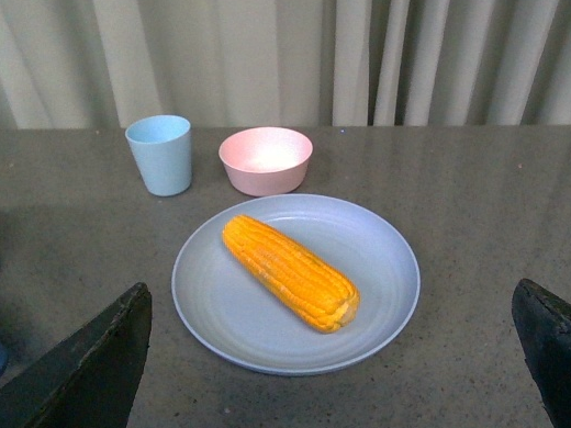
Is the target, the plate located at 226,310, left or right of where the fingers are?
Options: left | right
left
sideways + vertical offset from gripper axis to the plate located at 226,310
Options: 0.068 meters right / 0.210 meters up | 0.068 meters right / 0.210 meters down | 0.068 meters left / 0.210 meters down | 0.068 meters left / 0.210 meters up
0.068 meters left / 0.210 meters down
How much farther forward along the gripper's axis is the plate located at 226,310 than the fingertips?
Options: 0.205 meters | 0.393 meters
0.205 meters
